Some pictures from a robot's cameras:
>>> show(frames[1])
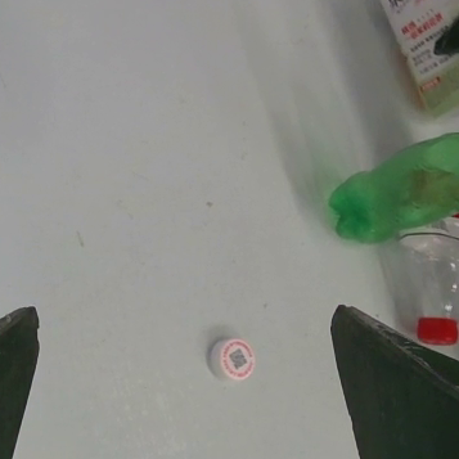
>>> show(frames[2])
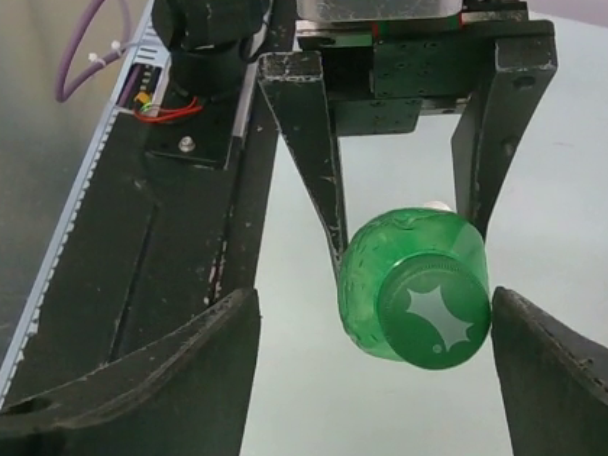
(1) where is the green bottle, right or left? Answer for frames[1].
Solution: Right.
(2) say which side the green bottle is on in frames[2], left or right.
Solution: Right.
